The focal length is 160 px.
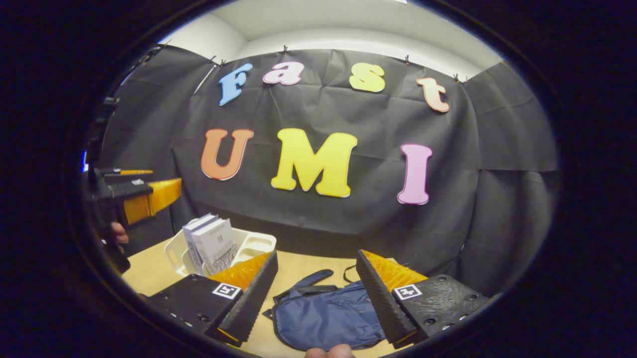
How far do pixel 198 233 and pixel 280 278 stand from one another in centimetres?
40.3

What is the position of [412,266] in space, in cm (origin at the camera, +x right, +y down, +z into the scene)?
(53.3, 45.2, 70.6)

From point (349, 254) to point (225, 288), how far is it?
76.7 cm

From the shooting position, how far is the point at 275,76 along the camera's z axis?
65.7cm

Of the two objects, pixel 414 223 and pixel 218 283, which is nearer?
pixel 218 283

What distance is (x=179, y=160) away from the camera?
61.6 centimetres

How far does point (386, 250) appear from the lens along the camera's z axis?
728mm

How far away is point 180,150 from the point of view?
609 millimetres

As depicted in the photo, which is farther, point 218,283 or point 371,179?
point 371,179

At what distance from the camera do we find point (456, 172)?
23.88 inches

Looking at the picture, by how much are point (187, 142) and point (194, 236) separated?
625mm

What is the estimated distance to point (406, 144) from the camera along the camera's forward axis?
2.098 ft

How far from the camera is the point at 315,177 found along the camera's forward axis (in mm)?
715

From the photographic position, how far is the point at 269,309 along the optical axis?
35.9cm

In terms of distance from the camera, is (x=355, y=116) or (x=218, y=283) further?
(x=355, y=116)

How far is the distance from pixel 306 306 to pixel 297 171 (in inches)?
23.84

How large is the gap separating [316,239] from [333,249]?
10.4cm

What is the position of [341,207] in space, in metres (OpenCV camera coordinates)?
(0.113, 0.065, 0.712)

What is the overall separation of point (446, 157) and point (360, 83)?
1.978 feet

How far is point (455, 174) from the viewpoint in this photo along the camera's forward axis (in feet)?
2.001

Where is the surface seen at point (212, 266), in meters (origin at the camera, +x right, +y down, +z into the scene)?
(-0.299, 0.238, 0.360)
